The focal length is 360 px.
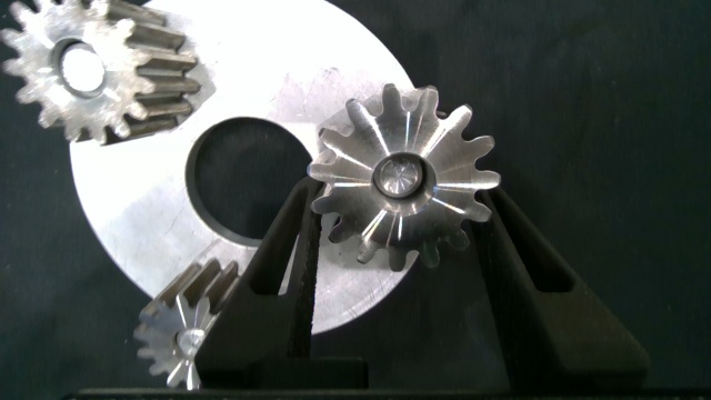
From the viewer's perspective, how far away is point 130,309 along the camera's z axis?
0.162m

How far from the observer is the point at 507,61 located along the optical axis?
0.410 ft

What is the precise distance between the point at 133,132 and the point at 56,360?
13.9cm

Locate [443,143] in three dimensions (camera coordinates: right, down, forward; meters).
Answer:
(0.021, -0.014, 0.091)

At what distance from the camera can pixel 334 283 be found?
0.485ft

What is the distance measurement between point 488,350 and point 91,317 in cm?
18.1

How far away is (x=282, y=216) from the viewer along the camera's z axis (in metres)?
0.100

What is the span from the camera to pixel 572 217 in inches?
5.53

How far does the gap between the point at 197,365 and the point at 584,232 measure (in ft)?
0.468

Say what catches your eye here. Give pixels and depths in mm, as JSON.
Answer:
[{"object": "disc plate", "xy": [133, 232], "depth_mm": 144}, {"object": "larger gear", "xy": [402, 179], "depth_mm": 95}]

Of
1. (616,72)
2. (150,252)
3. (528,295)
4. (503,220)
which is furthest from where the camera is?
(150,252)

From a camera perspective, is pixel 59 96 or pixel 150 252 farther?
pixel 150 252

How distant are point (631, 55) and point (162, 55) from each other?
0.153 m

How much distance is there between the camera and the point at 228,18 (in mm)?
120

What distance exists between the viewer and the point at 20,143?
0.463 feet

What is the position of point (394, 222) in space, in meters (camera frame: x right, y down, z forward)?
(0.009, 0.006, 0.095)

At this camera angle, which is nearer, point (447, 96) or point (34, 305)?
point (447, 96)

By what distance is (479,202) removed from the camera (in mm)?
105
